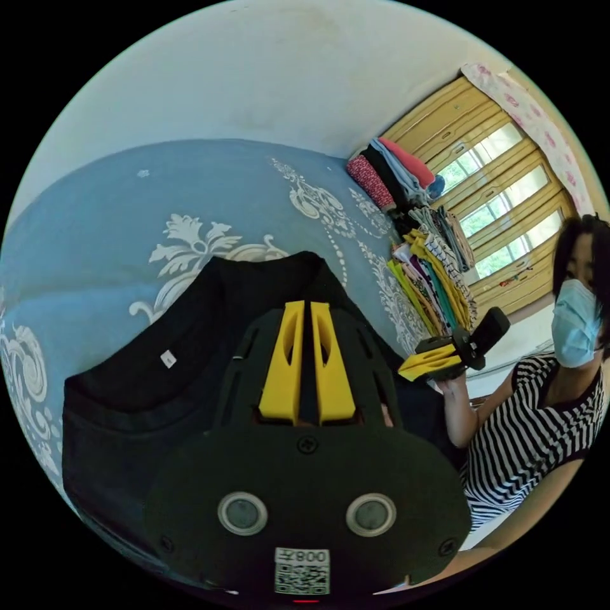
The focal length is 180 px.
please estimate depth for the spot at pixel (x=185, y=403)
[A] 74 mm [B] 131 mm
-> [B] 131 mm
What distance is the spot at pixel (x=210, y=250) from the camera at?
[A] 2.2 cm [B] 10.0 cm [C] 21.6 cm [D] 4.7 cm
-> [C] 21.6 cm
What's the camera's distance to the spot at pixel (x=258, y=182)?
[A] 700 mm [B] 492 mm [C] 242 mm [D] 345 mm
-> [D] 345 mm
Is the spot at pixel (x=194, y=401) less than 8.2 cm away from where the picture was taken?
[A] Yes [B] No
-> [B] No
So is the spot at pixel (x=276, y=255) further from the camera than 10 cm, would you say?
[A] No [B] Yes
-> [B] Yes
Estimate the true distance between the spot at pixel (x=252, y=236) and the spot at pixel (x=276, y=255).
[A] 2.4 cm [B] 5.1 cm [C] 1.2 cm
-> [B] 5.1 cm
